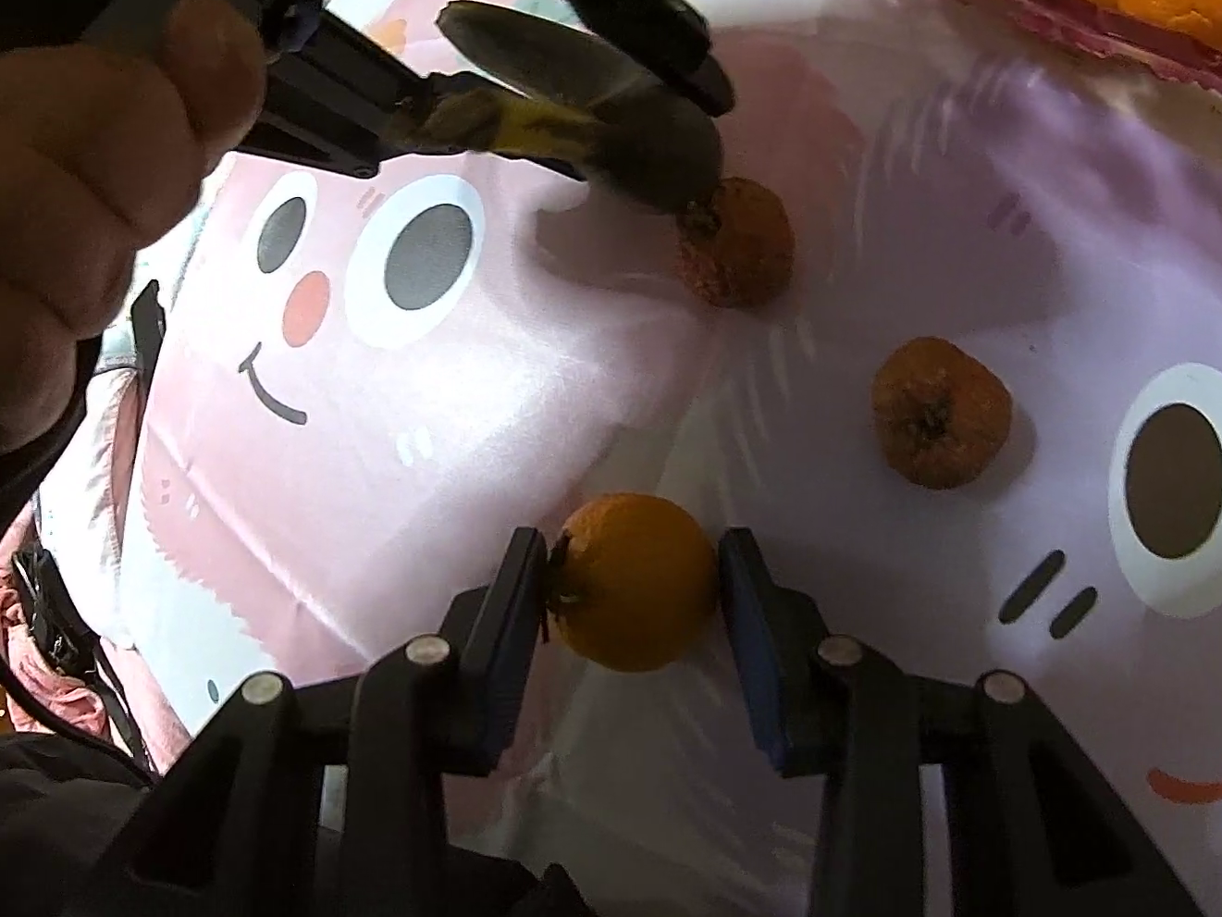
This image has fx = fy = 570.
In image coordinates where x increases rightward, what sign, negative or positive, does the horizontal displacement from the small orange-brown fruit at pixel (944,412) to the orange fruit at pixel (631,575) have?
negative

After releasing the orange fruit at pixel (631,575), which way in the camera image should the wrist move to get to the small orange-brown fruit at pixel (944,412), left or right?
right

